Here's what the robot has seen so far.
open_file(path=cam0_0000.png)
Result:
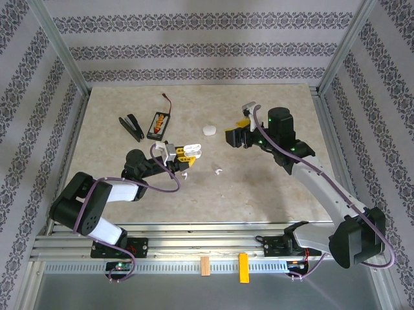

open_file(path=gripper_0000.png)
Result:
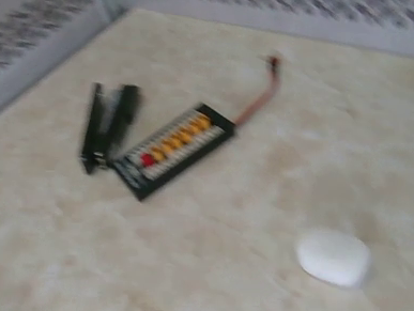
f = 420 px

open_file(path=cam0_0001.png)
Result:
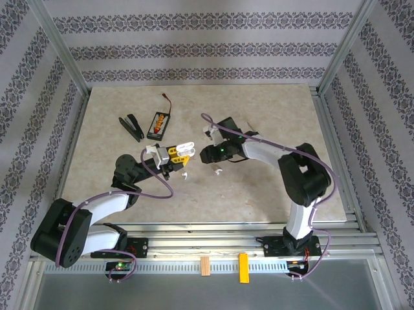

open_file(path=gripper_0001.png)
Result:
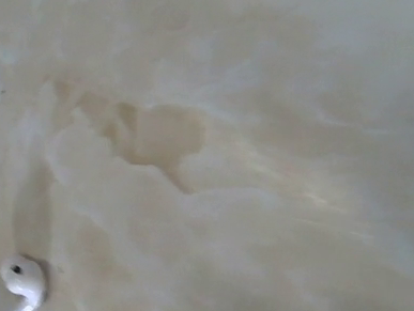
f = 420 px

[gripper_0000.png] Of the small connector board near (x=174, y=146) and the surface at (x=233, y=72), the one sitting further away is the surface at (x=233, y=72).
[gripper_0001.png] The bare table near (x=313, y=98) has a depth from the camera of 13.7 centimetres.
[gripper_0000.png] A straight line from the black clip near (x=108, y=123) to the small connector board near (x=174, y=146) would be 11.2 centimetres long.
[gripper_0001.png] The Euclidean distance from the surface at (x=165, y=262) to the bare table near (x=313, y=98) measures 7.6 centimetres.
